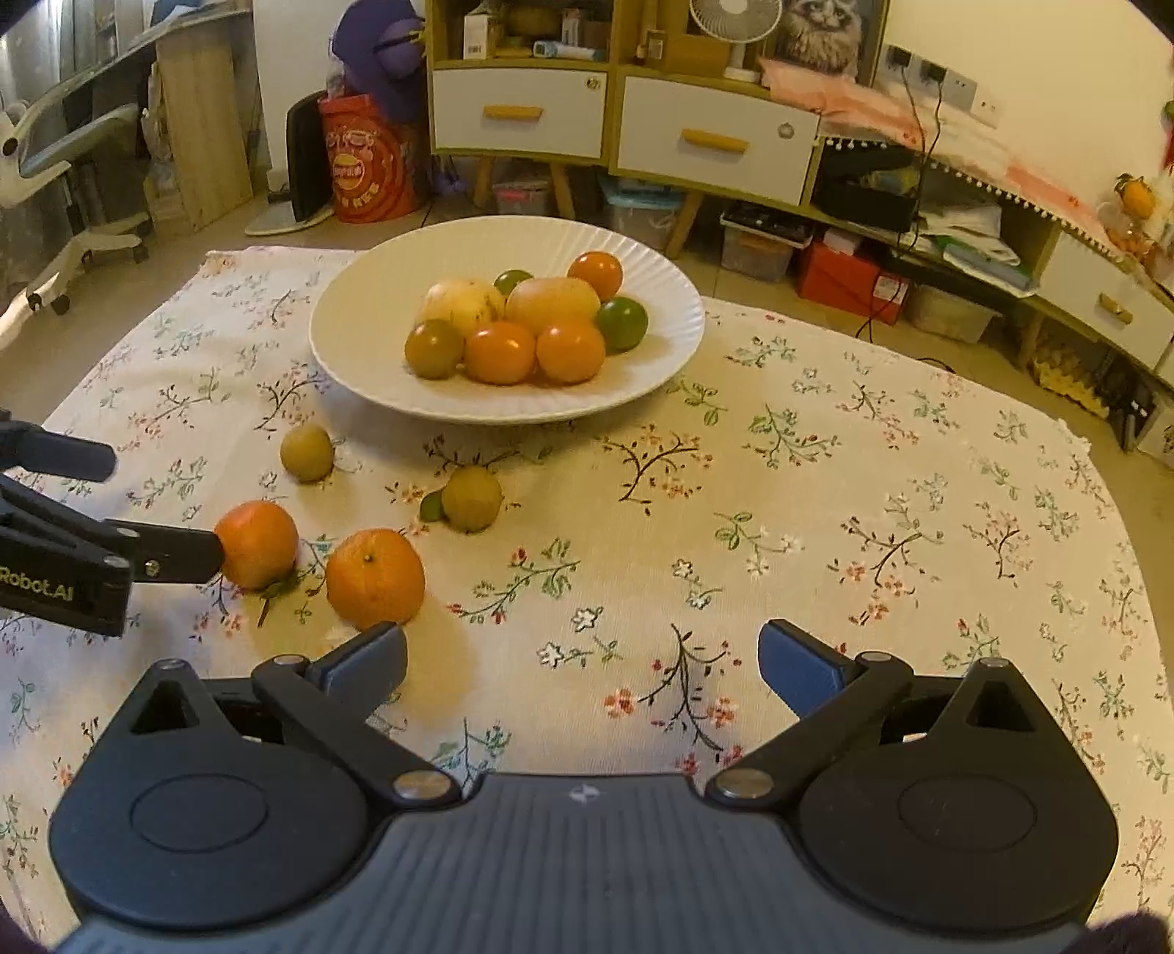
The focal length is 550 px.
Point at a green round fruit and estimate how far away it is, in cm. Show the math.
Position in the image: (621, 319)
Opposite edges: (612, 298), (633, 347)
Apparent size = sqrt((633 - 612)**2 + (347 - 298)**2) = 53 px
True size ~ 2.7 cm
Distance = focal length * true size / apparent size = 550 * 2.7 / 53 = 28.0 cm
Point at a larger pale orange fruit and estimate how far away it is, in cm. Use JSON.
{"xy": [373, 571], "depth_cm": 18.1}
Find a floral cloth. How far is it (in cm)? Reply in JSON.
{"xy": [817, 478], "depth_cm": 25.3}
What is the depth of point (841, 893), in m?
0.038
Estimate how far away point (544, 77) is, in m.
0.806
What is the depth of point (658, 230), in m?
1.052
